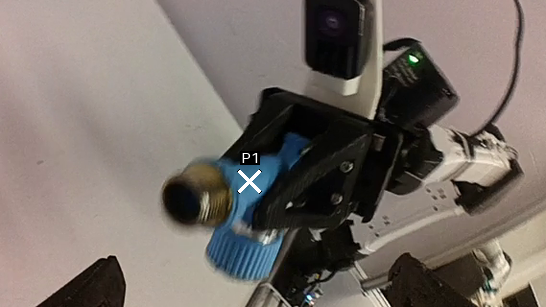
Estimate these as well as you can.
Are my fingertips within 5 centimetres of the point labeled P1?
no
